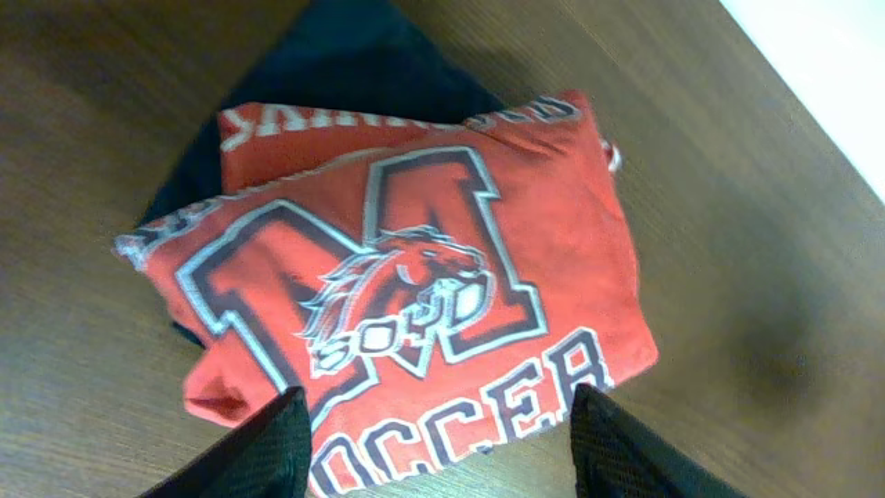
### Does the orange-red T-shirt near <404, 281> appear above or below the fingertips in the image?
above

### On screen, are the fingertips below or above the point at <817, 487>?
above

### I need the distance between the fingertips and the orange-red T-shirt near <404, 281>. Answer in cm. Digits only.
11.2

